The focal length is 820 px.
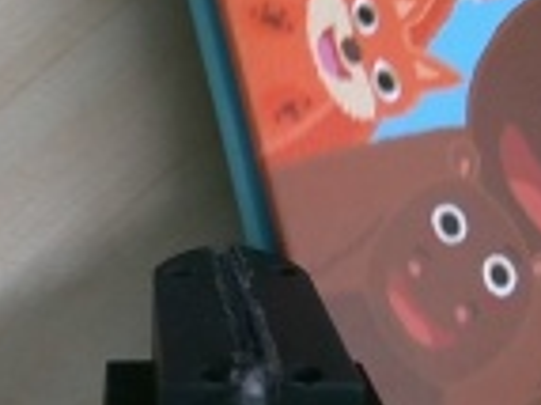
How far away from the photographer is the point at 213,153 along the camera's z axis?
0.459 ft

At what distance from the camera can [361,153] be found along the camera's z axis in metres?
0.119

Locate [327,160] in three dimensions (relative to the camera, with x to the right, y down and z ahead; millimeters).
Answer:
(7, -6, 115)

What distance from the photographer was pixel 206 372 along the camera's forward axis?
7.9 cm

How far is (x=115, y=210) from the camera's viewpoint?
0.423ft

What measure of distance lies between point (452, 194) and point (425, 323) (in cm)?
2.1

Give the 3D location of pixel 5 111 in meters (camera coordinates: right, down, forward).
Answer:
(-0.041, -0.014, 0.124)

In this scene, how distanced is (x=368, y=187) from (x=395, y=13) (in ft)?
0.097

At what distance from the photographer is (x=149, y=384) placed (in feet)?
0.286

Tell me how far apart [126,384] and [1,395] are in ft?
0.119

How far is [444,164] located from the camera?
0.128 metres

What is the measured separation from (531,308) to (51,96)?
0.081m

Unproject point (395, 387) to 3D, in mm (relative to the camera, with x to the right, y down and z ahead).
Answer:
(16, 25, 112)

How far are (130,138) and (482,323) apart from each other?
0.061 metres

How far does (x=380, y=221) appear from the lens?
0.118m

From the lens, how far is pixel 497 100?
13.9cm

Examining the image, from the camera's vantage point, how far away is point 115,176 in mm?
130
